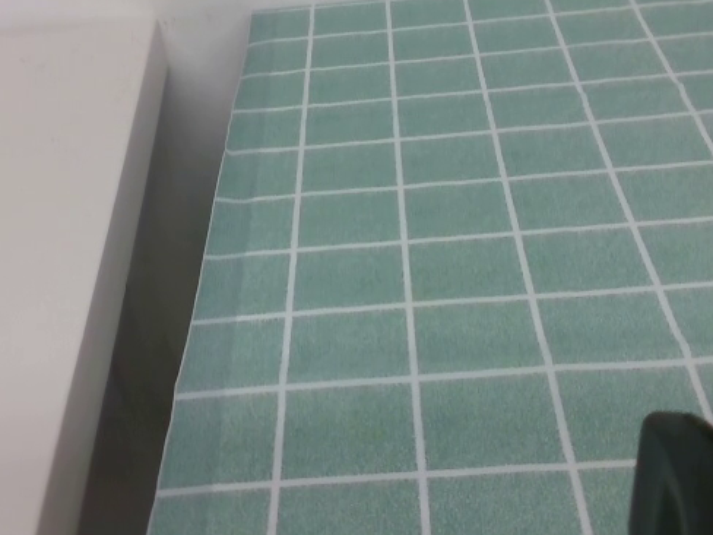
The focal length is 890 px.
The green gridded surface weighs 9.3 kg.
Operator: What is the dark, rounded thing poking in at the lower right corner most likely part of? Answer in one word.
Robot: Gripper
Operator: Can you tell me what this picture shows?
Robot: A flat green surface marked with a grid of pale lines, with a white ledge along the left and a dark gripper part at the lower right.
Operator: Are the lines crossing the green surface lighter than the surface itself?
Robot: Yes, they are paler.
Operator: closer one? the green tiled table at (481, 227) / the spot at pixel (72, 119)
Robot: green tiled table at (481, 227)
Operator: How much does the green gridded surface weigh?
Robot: The green gridded surface weighs 9.3 kg.
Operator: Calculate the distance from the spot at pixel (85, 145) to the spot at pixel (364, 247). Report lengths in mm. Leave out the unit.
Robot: 163
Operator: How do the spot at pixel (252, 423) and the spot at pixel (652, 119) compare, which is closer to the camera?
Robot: spot at pixel (252, 423)
